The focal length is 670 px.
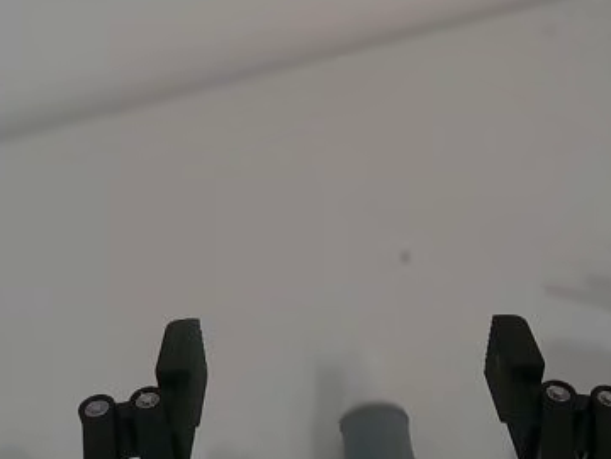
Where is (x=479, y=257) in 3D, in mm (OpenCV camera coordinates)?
(88, 14, 336)

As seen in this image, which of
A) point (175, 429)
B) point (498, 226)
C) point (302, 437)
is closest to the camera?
point (175, 429)

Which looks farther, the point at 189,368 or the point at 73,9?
the point at 73,9

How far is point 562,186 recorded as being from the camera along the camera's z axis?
384mm

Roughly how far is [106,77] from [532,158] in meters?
0.259

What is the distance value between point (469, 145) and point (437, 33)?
139 millimetres

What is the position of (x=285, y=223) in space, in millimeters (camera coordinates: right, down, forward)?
(-10, -3, 340)

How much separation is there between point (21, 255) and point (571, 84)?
37.7cm

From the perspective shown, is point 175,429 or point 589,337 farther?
point 589,337

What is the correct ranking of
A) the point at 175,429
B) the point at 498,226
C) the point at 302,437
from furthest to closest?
1. the point at 498,226
2. the point at 302,437
3. the point at 175,429

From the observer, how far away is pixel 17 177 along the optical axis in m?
0.354

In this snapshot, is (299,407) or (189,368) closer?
(189,368)

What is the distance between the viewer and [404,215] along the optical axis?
354 millimetres

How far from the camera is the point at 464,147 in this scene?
0.402 m

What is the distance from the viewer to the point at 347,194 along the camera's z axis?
1.183 ft

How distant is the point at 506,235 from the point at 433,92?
133mm

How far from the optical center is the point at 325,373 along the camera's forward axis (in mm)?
280

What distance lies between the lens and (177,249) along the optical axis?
32.1 centimetres

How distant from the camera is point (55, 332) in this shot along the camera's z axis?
28.3cm

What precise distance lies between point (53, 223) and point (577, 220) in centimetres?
27.5

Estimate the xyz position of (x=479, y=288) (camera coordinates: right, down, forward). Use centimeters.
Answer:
(8.5, 2.9, 32.2)

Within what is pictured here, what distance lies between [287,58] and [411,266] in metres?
0.195

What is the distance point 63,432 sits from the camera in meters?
0.251
